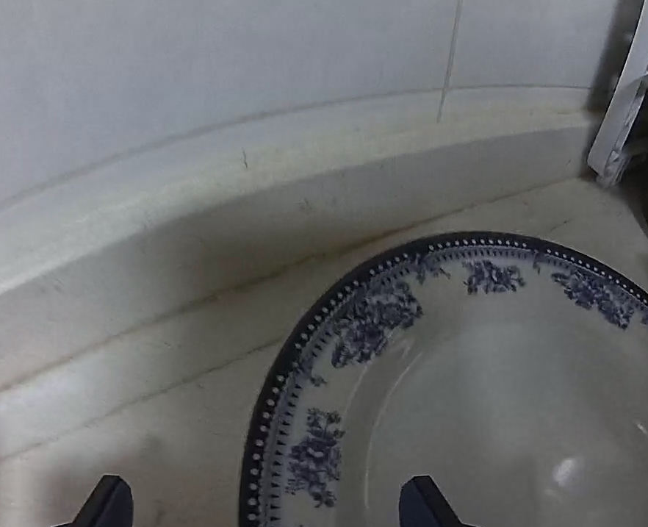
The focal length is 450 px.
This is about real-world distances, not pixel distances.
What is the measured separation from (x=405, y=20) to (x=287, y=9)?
4.7 cm

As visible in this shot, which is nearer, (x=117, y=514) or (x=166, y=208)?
(x=117, y=514)

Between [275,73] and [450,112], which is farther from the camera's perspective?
[450,112]

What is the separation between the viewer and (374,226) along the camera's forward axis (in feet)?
0.605

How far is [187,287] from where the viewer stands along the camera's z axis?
0.493 ft

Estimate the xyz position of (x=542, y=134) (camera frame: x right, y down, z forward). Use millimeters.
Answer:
(114, -72, 212)

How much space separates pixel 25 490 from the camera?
0.102 meters

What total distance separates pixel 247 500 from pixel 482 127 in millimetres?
176

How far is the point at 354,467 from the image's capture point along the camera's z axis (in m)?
0.116

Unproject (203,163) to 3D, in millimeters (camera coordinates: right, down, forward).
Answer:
(-37, -32, 136)

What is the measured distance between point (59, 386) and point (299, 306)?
0.089m

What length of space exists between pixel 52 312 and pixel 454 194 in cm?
17.0

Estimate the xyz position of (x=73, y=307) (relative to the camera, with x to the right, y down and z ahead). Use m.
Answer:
(-0.079, 0.011, 0.127)

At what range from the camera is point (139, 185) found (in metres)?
0.128

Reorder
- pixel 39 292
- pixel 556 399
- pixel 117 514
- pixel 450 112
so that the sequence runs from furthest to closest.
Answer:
pixel 450 112
pixel 556 399
pixel 39 292
pixel 117 514

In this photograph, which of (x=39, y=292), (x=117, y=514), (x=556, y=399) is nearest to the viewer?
(x=117, y=514)

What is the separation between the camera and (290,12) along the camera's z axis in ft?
0.401

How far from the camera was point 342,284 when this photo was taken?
0.151m

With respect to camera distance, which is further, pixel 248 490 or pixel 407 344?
pixel 407 344

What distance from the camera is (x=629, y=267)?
0.669 ft

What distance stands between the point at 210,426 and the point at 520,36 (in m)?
0.207

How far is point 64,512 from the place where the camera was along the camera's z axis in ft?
0.327

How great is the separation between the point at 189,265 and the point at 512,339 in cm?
11.9
